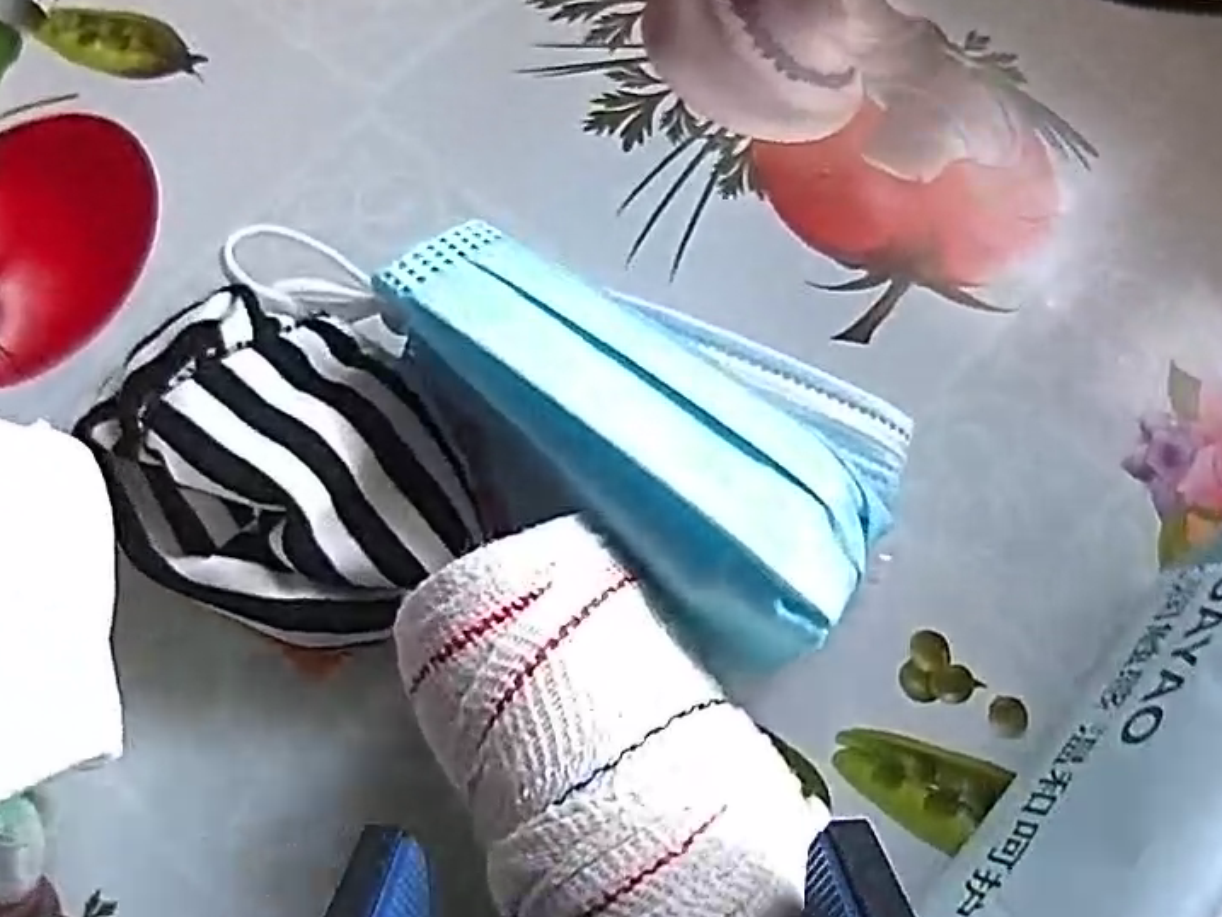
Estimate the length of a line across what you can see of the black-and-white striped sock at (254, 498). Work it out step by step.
True size ~ 5.3 cm
Endpoints: (158, 585), (401, 367)
Apparent size = sqrt((401 - 158)**2 + (585 - 367)**2) = 326 px
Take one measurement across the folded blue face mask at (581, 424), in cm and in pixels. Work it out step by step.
True size ~ 7.9 cm
Endpoints: (404, 336), (866, 567)
Apparent size = sqrt((866 - 404)**2 + (567 - 336)**2) = 517 px
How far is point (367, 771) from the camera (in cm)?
17.0
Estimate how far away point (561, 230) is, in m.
0.191
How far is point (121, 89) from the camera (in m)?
0.198
